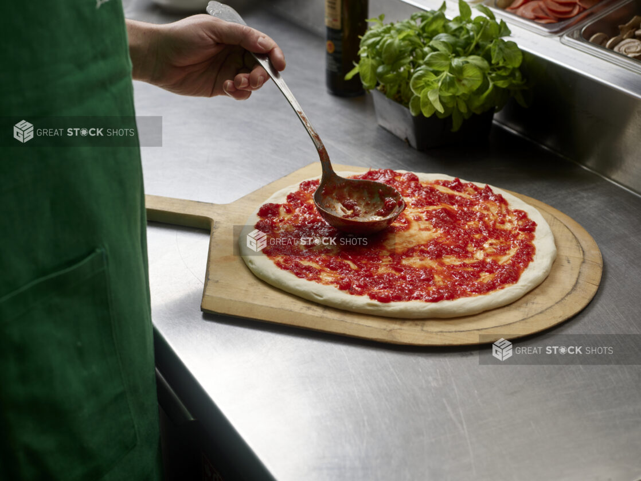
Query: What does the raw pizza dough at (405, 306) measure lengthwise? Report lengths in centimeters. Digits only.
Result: 32.2
